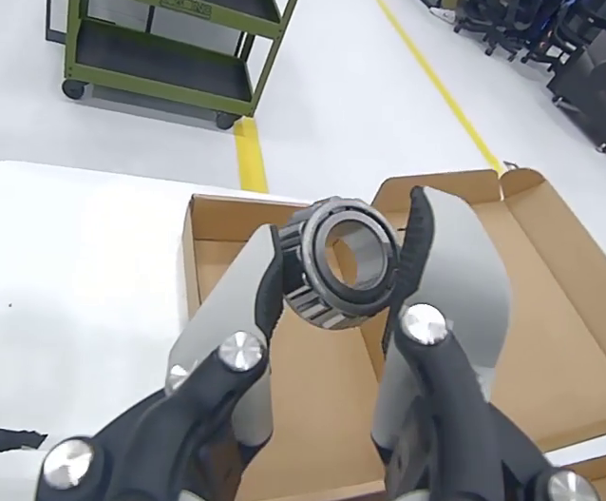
From where this photo was taken, how far away is the point at (498,50)? (in metres) Format: JSON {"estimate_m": 3.41}
does the point at (547,63) exceed 1 m in distance from the camera
Format: JSON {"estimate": true}
What's the distance between the point at (498,50) and the point at (568,15)? (in metres) Format: JSON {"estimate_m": 0.58}
in the picture how much farther away the point at (568,15) is than the point at (335,213)
(in metres) Format: JSON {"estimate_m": 3.11}
Quick one: the point at (101,155) nearer the lens than the point at (58,281)? Format: JSON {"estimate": false}
What's the spatial distance between the point at (547,63) and the point at (335,213)? (in metres) Format: JSON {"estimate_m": 4.25}
Say the depth of the point at (149,148). (in metres) Format: JSON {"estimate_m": 1.45}
